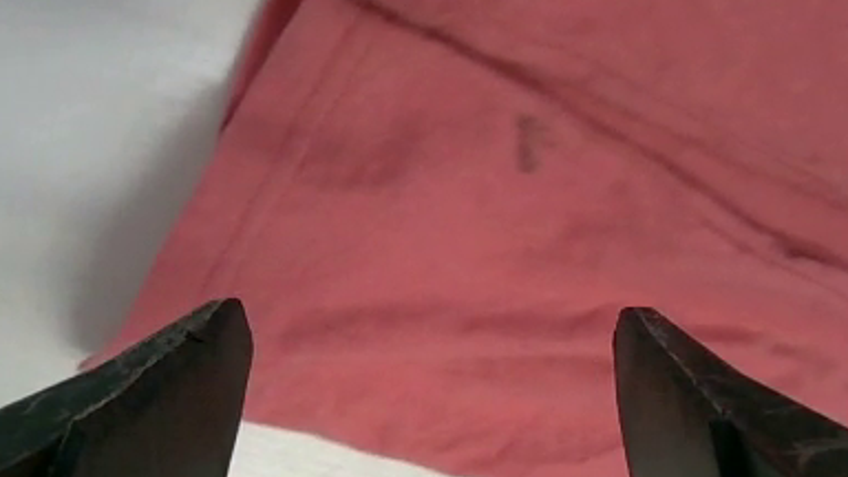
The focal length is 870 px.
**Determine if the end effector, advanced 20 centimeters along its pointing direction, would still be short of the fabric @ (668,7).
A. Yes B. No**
B. No

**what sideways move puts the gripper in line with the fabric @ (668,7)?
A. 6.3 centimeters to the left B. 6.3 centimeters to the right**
B. 6.3 centimeters to the right

